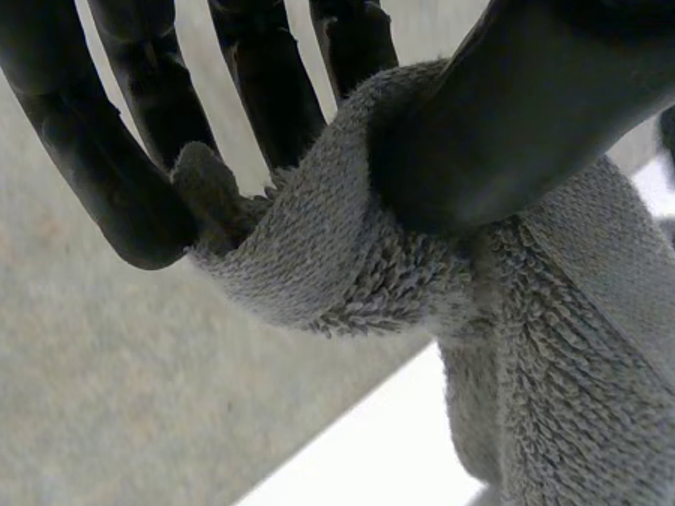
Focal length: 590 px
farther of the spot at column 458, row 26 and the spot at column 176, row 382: spot at column 458, row 26
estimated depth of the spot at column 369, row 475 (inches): 23.0
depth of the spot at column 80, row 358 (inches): 27.3
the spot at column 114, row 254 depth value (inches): 27.8
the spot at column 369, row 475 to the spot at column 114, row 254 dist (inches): 15.5
